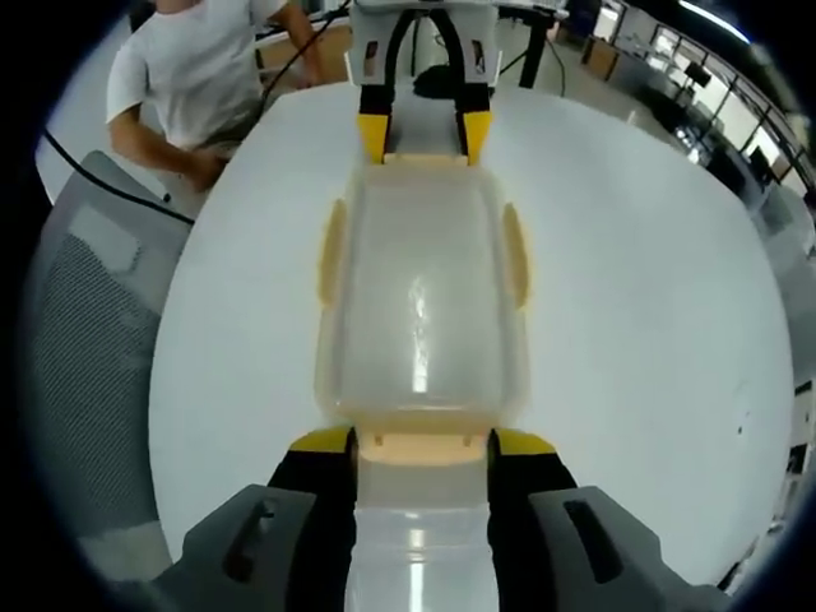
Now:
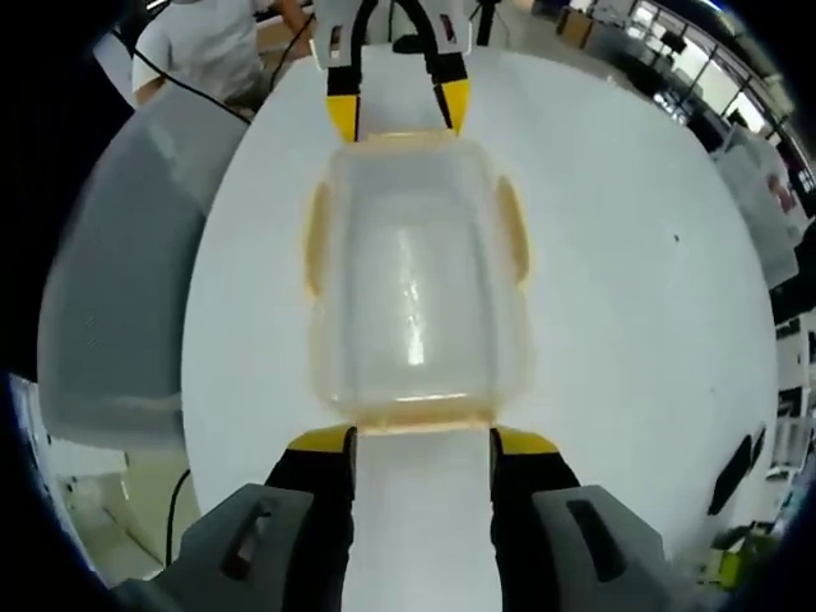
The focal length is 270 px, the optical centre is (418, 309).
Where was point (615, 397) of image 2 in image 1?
out of view
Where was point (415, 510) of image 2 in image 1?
out of view
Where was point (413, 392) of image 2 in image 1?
moved
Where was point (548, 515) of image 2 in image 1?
on the gripper
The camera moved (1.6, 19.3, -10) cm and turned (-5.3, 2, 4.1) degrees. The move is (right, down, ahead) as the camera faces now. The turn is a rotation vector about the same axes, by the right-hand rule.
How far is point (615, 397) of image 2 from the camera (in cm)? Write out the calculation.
In image 1: out of view, so can't triangulate
Estimated depth ≈ 17.7 cm
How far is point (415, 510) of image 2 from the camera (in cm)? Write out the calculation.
In image 1: out of view, so can't triangulate
Estimated depth ≈ 15.7 cm
